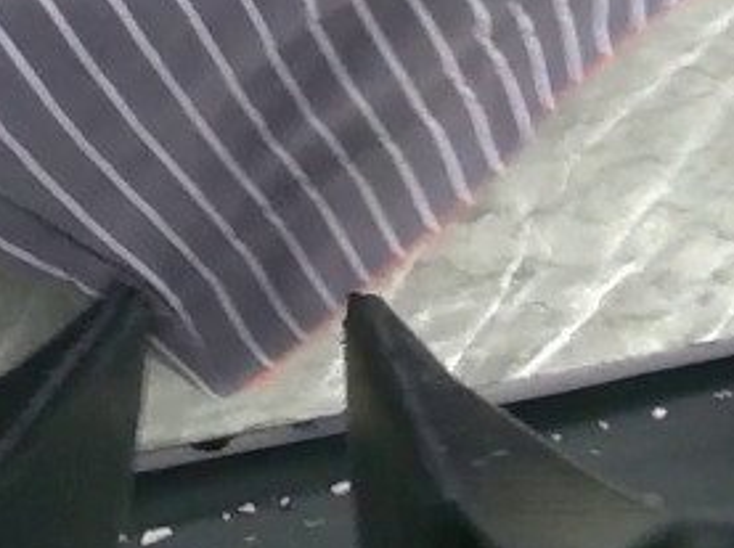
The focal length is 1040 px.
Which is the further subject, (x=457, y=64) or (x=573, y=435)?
(x=573, y=435)

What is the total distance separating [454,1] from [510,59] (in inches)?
0.66

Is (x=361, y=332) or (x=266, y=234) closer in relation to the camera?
(x=361, y=332)

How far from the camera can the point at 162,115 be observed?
13.1 cm

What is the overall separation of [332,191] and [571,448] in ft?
0.359

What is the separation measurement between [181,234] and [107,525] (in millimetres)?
43

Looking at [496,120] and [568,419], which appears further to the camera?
[568,419]

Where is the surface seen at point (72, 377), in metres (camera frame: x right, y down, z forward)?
(-0.030, 0.010, 0.104)

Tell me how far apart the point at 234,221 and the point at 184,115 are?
2.1 cm

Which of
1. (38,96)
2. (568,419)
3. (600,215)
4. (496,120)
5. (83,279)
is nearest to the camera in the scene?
(38,96)

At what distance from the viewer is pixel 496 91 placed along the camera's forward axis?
0.522 ft

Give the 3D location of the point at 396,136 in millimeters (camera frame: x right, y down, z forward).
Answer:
(4, -21, 154)

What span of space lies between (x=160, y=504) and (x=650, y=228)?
0.346 feet

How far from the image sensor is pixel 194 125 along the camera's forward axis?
13.5 centimetres

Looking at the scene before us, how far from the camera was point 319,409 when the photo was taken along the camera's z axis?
0.621ft

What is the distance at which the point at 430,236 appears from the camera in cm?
17.6

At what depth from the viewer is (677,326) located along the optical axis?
23.0 cm

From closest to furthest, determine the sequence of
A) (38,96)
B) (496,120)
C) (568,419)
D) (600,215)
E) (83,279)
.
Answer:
1. (38,96)
2. (83,279)
3. (496,120)
4. (600,215)
5. (568,419)

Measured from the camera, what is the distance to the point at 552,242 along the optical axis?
193 mm

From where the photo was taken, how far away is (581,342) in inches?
8.56

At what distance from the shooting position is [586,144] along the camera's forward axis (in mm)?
181

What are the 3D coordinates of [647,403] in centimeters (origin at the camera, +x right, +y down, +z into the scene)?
(6.3, 2.9, 24.4)

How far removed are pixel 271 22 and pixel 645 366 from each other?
0.144 metres
